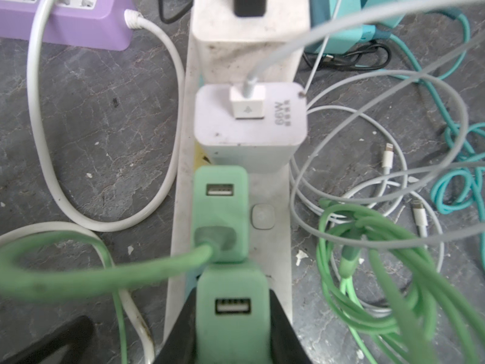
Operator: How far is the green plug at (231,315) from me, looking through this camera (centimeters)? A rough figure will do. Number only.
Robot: 7
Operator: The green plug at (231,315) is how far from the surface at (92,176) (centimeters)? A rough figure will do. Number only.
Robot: 16
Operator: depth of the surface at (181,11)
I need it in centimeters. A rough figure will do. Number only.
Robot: 20
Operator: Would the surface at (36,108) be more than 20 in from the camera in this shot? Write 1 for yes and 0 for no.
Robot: 0
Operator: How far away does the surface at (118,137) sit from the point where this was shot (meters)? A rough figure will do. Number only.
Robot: 0.17
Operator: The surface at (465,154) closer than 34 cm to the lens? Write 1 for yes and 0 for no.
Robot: 1
